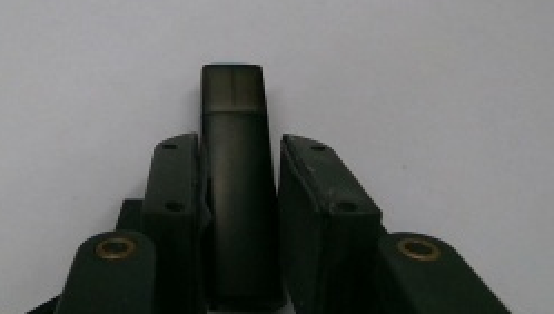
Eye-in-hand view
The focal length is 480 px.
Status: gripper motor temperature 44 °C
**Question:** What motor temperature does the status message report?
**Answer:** The status message reports a motor temperature of 44 °C.

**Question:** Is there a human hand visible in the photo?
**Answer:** No, there is no human hand in the photo.

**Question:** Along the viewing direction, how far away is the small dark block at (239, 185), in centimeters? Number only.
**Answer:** 9.9

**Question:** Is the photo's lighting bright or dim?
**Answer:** The lighting is rather dim.

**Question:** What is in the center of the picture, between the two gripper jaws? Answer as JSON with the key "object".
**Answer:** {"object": "dark, narrow rectangular object"}

